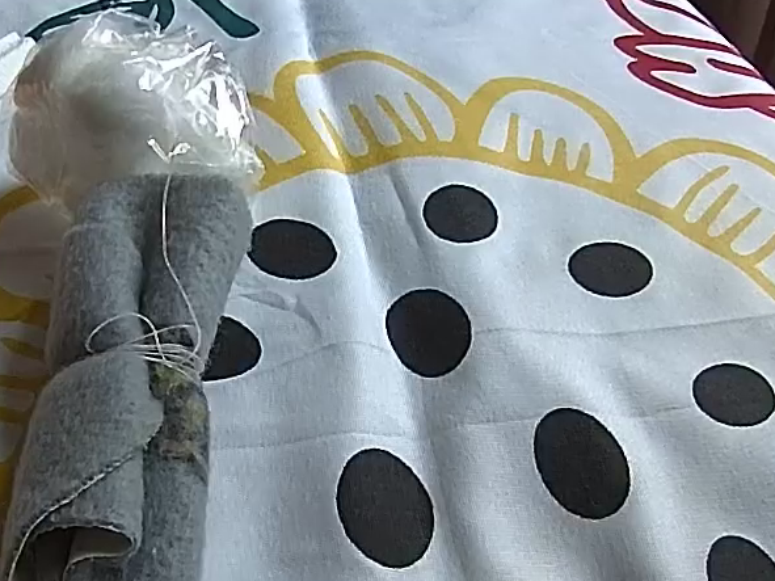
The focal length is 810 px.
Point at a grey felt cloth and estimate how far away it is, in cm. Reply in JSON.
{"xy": [108, 499], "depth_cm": 10.2}
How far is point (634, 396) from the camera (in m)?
0.14
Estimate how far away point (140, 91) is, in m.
0.14
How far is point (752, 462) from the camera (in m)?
0.13
